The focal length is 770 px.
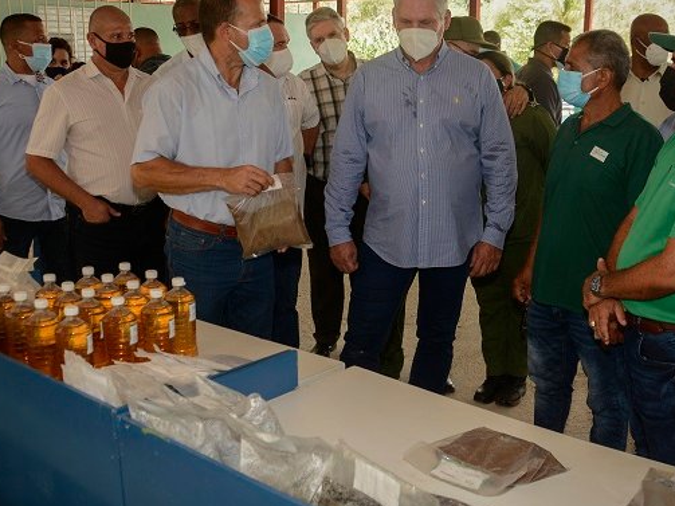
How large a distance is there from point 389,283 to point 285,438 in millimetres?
1538

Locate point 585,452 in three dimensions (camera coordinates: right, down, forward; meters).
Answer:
(0.51, 0.41, 1.57)

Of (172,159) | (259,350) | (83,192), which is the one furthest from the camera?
(83,192)

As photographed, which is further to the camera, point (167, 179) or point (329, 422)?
point (167, 179)

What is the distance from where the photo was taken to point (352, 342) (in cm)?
285

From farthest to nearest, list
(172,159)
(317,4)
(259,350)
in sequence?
(317,4), (172,159), (259,350)

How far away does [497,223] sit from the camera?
2.74 metres

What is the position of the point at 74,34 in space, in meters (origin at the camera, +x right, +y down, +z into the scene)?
(-4.04, -3.36, 11.91)

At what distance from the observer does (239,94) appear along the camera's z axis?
8.48ft

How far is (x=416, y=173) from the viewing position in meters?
2.67

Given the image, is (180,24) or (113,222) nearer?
(113,222)

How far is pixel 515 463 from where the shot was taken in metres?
1.47

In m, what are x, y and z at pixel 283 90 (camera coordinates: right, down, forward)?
(-0.24, -0.73, 3.47)

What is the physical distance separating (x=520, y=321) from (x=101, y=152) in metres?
1.98

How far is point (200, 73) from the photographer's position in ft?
8.33

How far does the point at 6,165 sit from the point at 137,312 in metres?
2.09

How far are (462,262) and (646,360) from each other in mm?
926

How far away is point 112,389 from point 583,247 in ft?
4.99

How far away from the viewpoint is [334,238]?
282 centimetres

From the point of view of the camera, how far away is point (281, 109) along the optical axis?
107 inches

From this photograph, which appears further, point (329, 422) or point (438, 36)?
point (438, 36)

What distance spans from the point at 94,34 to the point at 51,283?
4.96ft

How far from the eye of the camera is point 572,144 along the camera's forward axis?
7.79 feet
